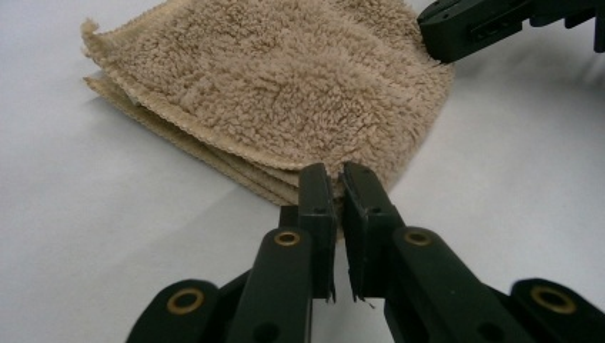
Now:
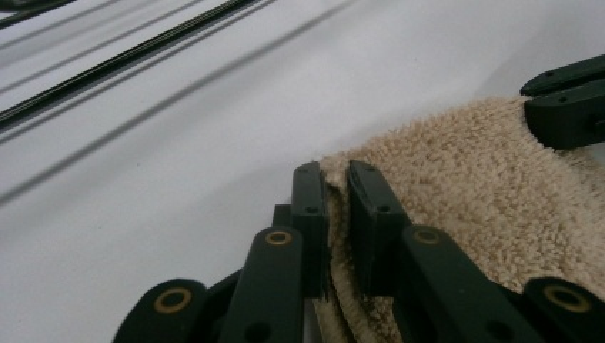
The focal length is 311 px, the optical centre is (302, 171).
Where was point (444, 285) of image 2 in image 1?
on the gripper
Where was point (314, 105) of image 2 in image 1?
out of view
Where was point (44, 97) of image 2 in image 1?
out of view
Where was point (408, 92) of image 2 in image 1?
out of view
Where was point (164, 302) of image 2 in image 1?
on the gripper
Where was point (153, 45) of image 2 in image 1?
out of view
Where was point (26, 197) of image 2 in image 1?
out of view
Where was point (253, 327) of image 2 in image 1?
on the gripper
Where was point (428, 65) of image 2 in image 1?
out of view
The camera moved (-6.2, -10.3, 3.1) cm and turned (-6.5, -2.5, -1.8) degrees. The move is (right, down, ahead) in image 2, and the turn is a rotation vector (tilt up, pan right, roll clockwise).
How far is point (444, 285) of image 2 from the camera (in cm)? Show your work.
Match in image 1: it moves with the camera, so can't triangulate
Depth ≈ 5.3 cm
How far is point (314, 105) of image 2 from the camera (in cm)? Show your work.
Match in image 1: out of view, so can't triangulate
Depth ≈ 13.0 cm
